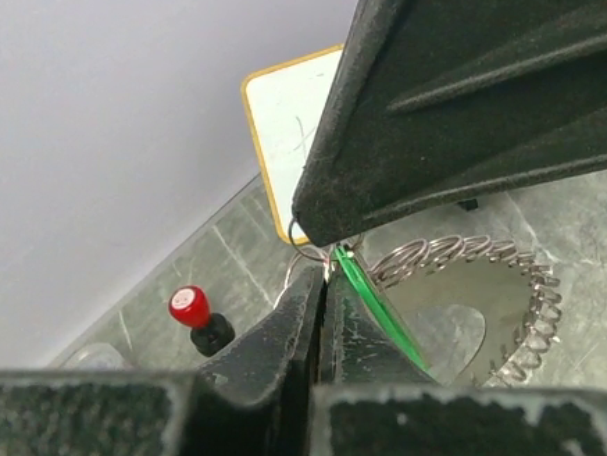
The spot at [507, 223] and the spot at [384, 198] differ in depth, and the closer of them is the spot at [384, 198].
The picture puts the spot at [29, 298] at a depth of 61.5cm.
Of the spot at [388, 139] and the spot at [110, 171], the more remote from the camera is the spot at [110, 171].
